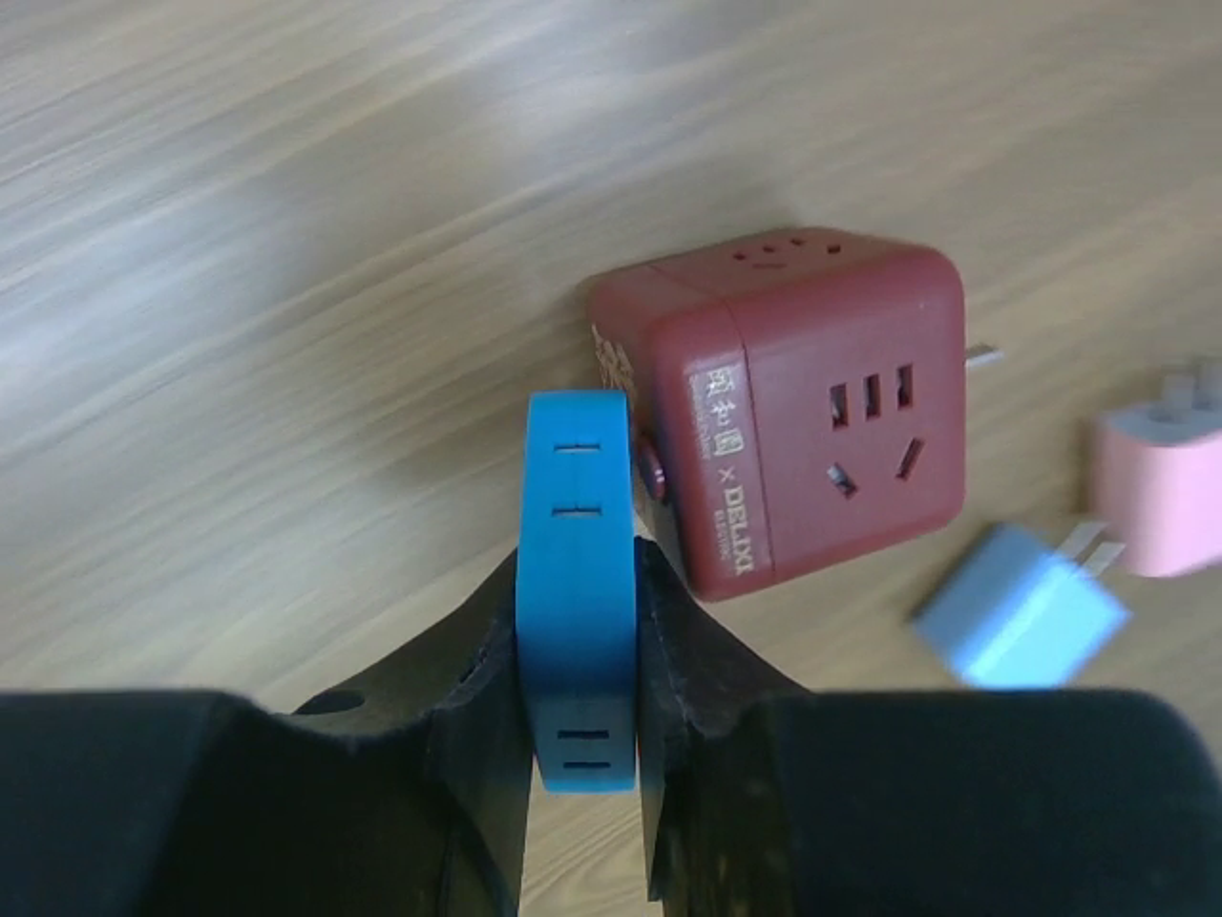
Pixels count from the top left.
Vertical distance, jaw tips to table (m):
0.042
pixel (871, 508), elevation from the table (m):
0.056
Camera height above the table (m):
0.170
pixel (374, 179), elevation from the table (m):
0.000
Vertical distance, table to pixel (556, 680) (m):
0.083
